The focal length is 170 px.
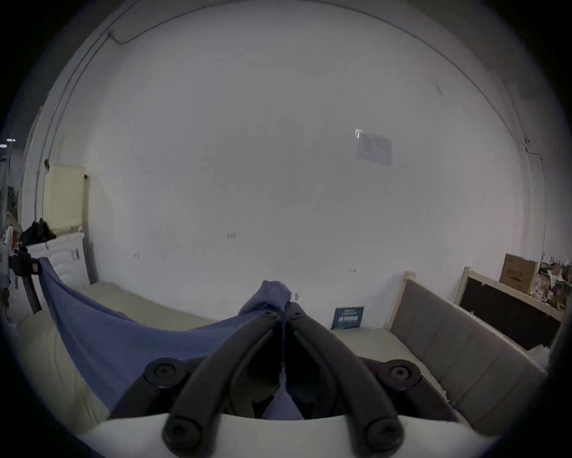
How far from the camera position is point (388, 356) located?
0.532 m

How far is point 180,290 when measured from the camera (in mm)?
782

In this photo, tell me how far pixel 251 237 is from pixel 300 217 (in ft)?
0.801

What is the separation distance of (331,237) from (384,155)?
0.534 metres

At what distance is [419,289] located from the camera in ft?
2.059

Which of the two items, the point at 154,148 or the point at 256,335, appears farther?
the point at 154,148

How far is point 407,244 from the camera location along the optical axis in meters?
0.802

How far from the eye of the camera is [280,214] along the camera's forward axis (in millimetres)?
766

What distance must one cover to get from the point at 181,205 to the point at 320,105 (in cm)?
87.7

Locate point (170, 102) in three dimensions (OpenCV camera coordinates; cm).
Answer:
(-69.9, -76.6, 66.6)

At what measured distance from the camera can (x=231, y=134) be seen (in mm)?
715

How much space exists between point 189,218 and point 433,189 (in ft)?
4.609

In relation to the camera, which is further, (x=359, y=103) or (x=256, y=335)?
(x=359, y=103)

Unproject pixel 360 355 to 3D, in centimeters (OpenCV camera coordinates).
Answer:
(33.7, 56.9, 57.7)

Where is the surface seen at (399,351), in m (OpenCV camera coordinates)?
(0.538, 0.577, 0.545)

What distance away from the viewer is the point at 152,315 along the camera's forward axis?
649 mm

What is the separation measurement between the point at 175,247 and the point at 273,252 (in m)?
0.525

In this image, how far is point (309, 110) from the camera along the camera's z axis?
71.1 cm

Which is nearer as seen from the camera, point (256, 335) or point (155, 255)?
point (256, 335)

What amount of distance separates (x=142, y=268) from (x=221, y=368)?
1.132 metres

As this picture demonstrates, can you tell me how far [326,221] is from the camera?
0.776m
